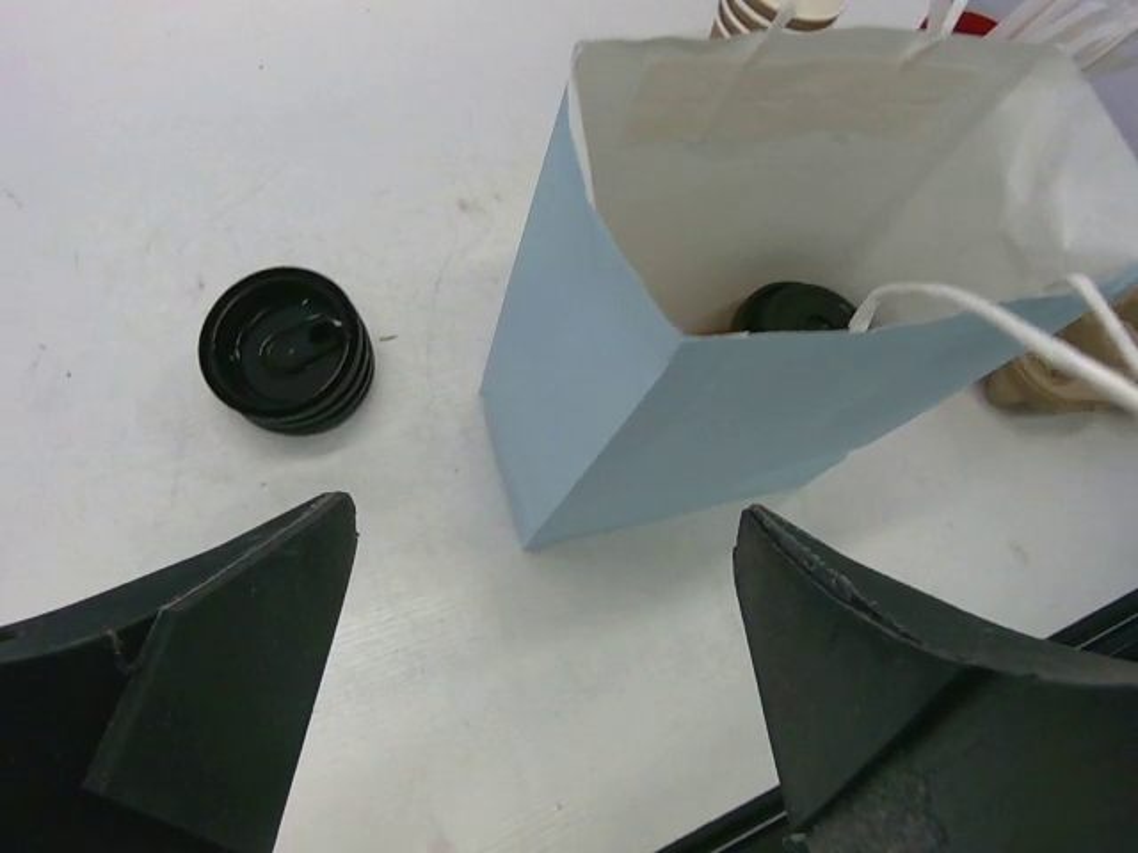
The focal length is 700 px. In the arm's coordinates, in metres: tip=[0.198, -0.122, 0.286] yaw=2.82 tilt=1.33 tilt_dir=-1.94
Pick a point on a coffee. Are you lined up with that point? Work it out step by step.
Coffee: pixel (795, 308)
Spot straight below the gripper: (452, 665)
Gap right in the image ~ 0.164 m
Gap up in the image ~ 0.181 m
Image right, in the arm's axes = (cos(yaw), sin(yaw)) = (cos(2.82), sin(2.82)) = (-0.949, 0.316)
Image up, in the arm's axes = (-sin(yaw), cos(yaw)) = (-0.316, -0.949)
Move = gap right * image right + gap up * image up = 0.164 * (-0.949, 0.316) + 0.181 * (-0.316, -0.949) = (-0.213, -0.120) m
Goal = tip + move = (0.198, -0.122) + (-0.213, -0.120) = (-0.015, -0.242) m
Length of the move = sqrt((-0.213)**2 + (-0.120)**2) = 0.244 m
Lined up (within 0.02 m)? 0.244 >= 0.02, so no
